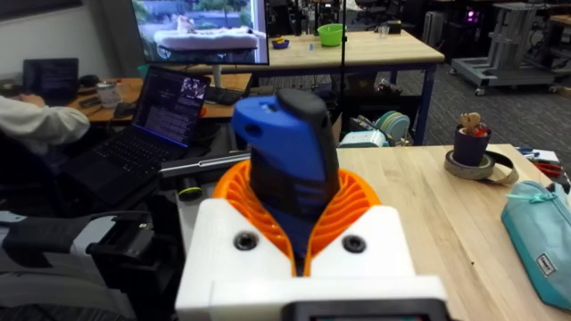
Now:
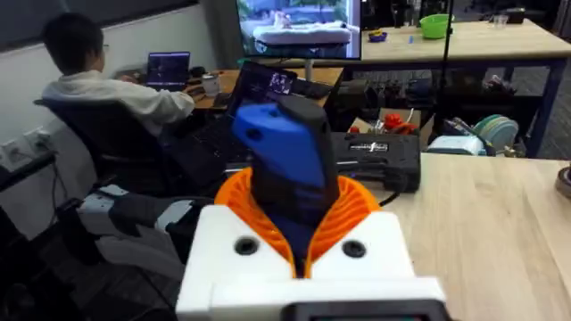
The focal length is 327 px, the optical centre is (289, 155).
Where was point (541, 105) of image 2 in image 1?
[421, 103]
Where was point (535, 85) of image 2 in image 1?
[414, 86]
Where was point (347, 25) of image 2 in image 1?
[253, 31]
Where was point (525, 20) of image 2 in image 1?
[402, 31]
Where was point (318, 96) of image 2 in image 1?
[230, 102]
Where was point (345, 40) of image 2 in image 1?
[253, 46]
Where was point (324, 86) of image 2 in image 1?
[235, 91]
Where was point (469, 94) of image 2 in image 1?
[365, 96]
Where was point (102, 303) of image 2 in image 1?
out of view
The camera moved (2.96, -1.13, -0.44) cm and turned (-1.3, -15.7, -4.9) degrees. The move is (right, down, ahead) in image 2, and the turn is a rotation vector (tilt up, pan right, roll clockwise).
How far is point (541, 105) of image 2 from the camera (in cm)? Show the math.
Match in image 1: (421, 103)
Lens distortion: small
With the camera's turn undone = (421, 103) rotated by (1.3, 15.7, 4.9) degrees = (548, 103)
Parallax in x = 548 − 541 = 7 px, too small to triangulate
Estimated depth ≈ 178.6 cm
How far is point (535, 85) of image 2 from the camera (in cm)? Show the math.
Match in image 1: (414, 86)
Lens distortion: small
With the camera's turn undone = (414, 86) rotated by (1.3, 15.7, 4.9) degrees = (540, 83)
Parallax in x = 540 − 535 = 5 px, too small to triangulate
Estimated depth ≈ 298.8 cm
